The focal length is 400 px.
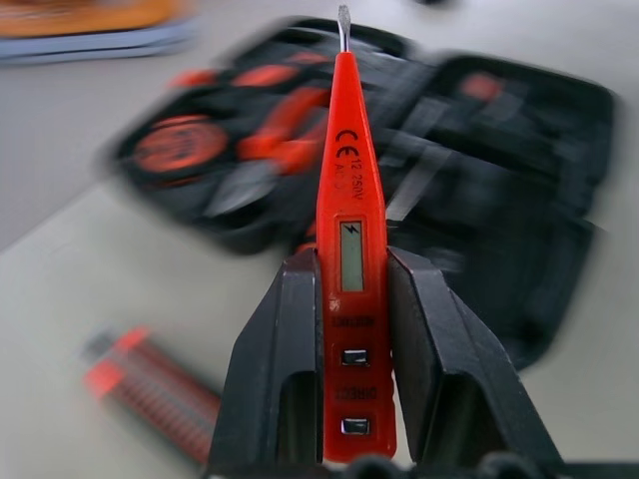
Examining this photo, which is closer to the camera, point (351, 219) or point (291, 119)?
point (351, 219)

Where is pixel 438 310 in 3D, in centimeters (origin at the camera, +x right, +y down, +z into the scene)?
(2.1, 1.2, 6.9)

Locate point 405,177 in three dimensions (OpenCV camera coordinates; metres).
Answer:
(0.056, -0.042, 0.255)

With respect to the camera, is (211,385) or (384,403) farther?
(211,385)

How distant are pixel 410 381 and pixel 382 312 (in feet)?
0.063

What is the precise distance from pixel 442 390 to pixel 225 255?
0.201m

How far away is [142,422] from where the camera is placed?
180 mm

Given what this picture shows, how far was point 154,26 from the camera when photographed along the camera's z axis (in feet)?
1.337

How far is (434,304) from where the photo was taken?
0.232 feet

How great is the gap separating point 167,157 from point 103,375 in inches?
5.65

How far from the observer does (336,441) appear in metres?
0.088

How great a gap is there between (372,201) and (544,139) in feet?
0.780

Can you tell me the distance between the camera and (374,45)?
1.182ft

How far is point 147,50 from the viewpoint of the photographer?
41.1 centimetres

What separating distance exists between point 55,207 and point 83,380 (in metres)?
0.144

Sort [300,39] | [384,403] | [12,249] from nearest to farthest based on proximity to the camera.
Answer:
[384,403] → [12,249] → [300,39]

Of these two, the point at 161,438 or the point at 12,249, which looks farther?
the point at 12,249

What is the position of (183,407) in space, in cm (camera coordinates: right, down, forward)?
(-6.2, 7.5, 17.7)

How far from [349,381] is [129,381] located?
14.5 cm

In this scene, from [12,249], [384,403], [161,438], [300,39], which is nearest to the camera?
[384,403]

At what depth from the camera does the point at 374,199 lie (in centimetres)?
9.4

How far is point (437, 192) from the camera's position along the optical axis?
24.7cm

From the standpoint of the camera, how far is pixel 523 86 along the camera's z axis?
0.309 metres
